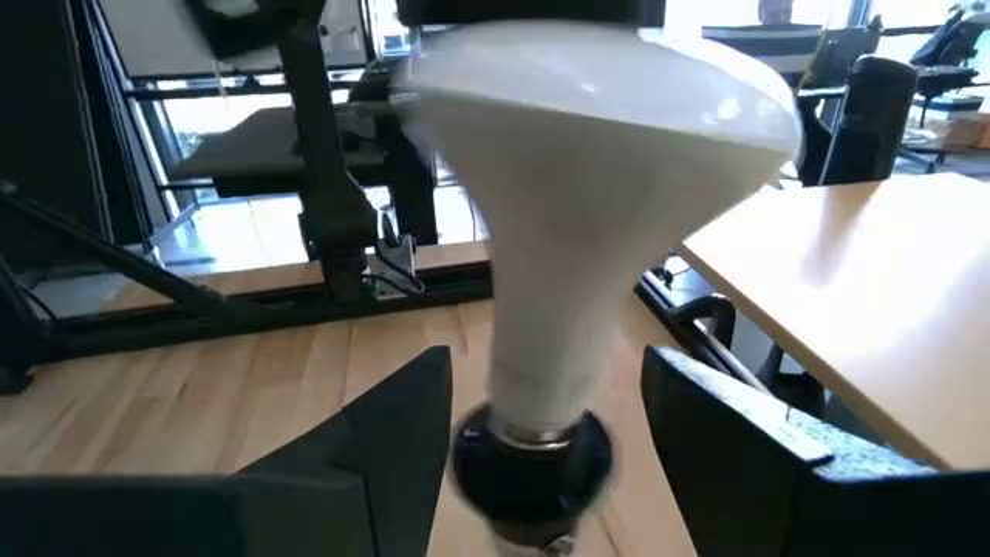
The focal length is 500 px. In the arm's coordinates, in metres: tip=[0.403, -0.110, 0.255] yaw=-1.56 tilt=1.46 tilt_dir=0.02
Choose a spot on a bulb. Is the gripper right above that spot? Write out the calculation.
Bulb: at (610, 133)
Where the gripper would land: (549, 483)
Error right in the picture ≈ 0.009 m
Error up in the picture ≈ -0.001 m
Picture right, in the arm's axes = (cos(yaw), sin(yaw)) = (cos(-1.56), sin(-1.56)) = (0.011, -1.000)
Picture up, in the arm's axes = (-sin(yaw), cos(yaw)) = (1.000, 0.011)
Move = error right * picture right + error up * picture up = 0.009 * (0.011, -1.000) + (-0.001) * (1.000, 0.011) = (-0.001, -0.009) m
Goal = tip + move = (0.403, -0.110) + (-0.001, -0.009) = (0.402, -0.119) m
Length of the move = sqrt((-0.001)^2 + (-0.009)^2) = 0.009 m
Lined up (within 0.02 m)? 0.009 < 0.02, so yes
